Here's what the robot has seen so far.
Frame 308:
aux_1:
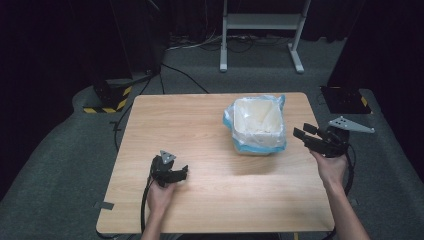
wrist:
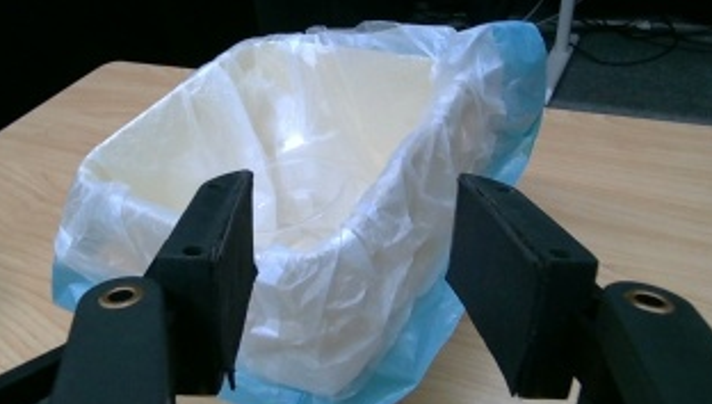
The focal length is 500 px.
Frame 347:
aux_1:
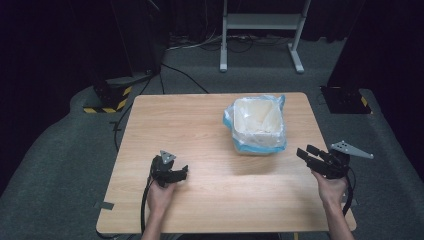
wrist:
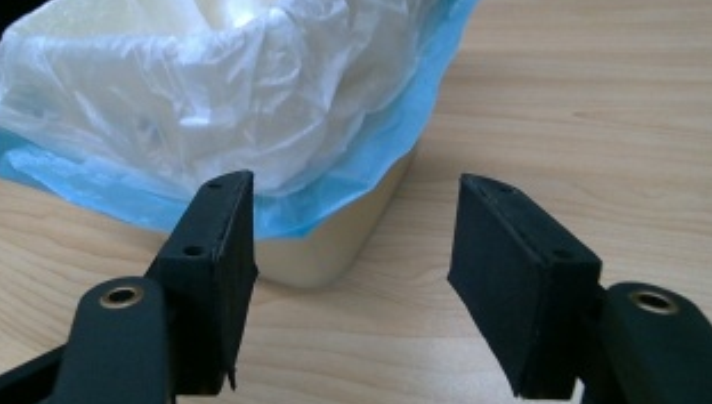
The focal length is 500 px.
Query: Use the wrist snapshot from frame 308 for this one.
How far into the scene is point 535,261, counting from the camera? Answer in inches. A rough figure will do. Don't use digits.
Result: three inches
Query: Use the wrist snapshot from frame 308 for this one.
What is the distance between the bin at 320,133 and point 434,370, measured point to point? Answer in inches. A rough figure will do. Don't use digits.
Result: six inches
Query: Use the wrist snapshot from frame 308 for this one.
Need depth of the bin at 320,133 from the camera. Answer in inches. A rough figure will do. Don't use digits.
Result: twelve inches
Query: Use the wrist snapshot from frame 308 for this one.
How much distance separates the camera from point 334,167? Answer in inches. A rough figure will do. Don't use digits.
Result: thirteen inches
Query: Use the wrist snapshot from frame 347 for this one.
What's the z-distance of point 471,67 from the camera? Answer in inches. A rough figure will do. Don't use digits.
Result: fifteen inches
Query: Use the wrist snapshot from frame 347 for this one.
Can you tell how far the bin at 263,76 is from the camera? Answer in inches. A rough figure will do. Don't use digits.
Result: six inches
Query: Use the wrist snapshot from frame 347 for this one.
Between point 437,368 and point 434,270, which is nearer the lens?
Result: point 437,368
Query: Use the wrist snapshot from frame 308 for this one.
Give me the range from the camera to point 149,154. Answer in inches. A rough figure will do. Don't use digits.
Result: ten inches
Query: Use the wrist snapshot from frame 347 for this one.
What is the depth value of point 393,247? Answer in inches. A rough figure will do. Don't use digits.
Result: ten inches
